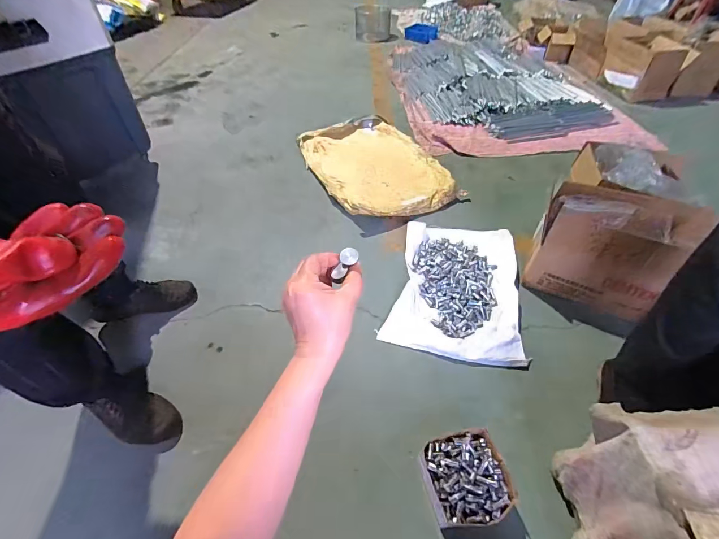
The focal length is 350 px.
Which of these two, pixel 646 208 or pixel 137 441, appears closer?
pixel 137 441

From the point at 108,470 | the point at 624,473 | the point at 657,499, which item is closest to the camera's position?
the point at 657,499

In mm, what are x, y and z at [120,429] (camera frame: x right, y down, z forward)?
(-530, 354, 768)

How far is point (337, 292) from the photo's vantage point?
33.2 centimetres

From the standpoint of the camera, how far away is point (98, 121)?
4.590 feet

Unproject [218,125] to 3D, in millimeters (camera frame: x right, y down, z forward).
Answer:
(-779, -794, 1910)

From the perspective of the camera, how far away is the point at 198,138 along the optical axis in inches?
68.96

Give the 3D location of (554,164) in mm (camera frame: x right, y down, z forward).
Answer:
(950, -514, 1687)

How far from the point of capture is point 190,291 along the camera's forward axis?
1.08 m

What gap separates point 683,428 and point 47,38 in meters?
1.97

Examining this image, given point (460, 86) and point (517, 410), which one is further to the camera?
point (460, 86)

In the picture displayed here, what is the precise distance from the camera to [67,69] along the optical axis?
1256 millimetres

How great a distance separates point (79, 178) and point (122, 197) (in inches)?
7.77

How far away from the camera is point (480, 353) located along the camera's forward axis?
36.72 inches

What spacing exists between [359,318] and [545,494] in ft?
1.93

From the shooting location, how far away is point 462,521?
630 millimetres

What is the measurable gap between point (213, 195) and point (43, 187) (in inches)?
33.39

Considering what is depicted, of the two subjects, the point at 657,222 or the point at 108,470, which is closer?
the point at 108,470

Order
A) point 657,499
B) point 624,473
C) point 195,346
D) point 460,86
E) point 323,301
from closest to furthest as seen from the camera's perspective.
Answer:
1. point 323,301
2. point 657,499
3. point 624,473
4. point 195,346
5. point 460,86

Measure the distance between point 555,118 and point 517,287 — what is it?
1515 mm

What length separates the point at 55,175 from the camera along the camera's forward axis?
0.67 metres

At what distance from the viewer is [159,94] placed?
2.38 m

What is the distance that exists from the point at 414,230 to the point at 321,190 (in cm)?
44.6
